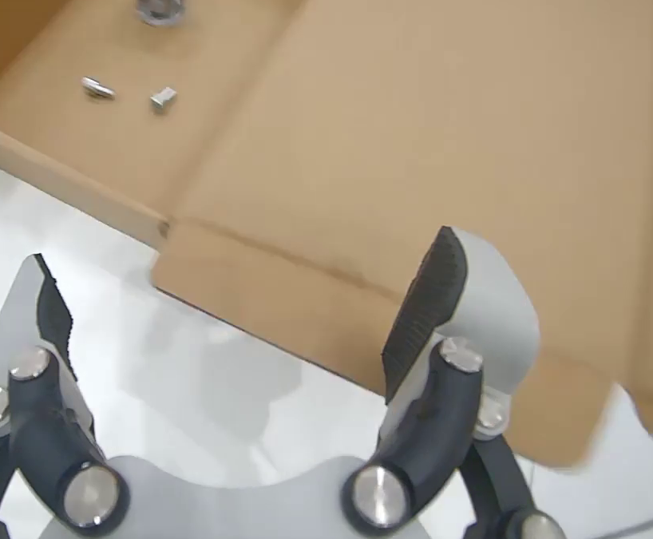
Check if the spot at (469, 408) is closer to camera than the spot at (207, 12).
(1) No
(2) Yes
2
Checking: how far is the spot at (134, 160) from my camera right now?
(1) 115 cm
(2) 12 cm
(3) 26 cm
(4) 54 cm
3
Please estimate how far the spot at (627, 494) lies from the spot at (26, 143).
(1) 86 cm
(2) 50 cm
2
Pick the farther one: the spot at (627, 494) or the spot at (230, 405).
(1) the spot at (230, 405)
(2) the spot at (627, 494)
2
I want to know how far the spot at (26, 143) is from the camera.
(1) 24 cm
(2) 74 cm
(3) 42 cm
1
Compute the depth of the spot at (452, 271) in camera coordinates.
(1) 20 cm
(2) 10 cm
2
